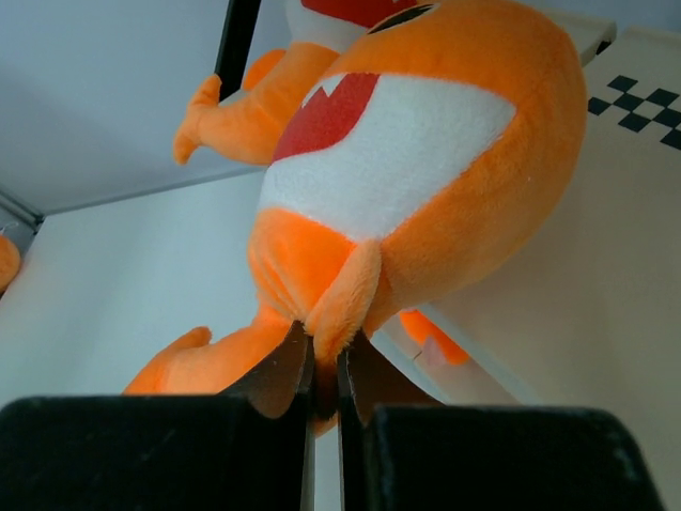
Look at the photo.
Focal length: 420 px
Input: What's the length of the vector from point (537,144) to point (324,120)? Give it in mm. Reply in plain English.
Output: The direct distance between point (537,144) and point (324,120) works out to 61mm.
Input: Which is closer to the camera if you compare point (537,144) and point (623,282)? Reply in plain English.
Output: Between point (623,282) and point (537,144), the nearer to the camera turns out to be point (537,144).
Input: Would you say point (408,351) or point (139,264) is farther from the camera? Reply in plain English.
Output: From the camera's viewpoint, the farther of point (408,351) and point (139,264) is point (139,264).
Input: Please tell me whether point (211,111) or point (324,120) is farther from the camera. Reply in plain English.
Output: Of point (211,111) and point (324,120), the one with the larger depth is point (211,111).
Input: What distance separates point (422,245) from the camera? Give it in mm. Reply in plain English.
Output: From the lens, point (422,245) is about 117mm away.
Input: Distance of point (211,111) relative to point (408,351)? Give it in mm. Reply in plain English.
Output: The real-world distance between point (408,351) and point (211,111) is approximately 281mm.
